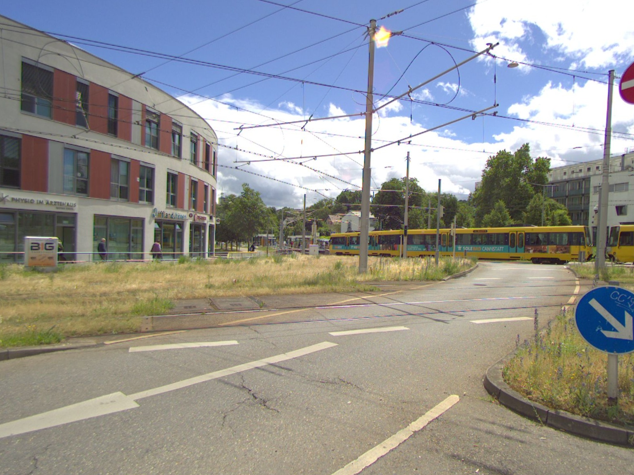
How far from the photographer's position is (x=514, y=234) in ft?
136

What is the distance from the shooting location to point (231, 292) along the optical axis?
1107 cm

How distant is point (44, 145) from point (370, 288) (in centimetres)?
2111

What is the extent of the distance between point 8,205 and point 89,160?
5280 mm

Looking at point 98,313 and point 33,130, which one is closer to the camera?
point 98,313

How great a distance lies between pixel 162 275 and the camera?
1490 cm

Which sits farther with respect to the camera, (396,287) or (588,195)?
(588,195)

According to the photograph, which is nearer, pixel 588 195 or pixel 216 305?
pixel 216 305

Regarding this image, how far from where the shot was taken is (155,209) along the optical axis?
1221 inches

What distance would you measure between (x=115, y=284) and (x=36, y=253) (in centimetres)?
728

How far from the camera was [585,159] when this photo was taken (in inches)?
3121

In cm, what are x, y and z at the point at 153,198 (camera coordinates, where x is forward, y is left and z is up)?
(3077, 1237, 284)

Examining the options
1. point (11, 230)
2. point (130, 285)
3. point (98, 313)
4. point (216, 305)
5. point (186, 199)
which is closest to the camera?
point (98, 313)

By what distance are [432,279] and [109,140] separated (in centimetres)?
2265

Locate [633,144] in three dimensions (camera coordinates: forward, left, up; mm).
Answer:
(73412, -58199, 16464)

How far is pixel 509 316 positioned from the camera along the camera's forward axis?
809cm

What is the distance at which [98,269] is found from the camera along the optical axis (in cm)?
1659

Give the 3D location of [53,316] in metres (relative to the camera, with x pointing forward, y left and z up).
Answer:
(7.76, 5.03, -1.45)

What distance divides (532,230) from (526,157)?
142 ft

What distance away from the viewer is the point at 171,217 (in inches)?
1313

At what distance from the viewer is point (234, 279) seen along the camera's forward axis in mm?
13225

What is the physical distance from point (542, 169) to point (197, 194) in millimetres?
64833

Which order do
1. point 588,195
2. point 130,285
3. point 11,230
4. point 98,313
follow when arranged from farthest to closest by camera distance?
point 588,195, point 11,230, point 130,285, point 98,313
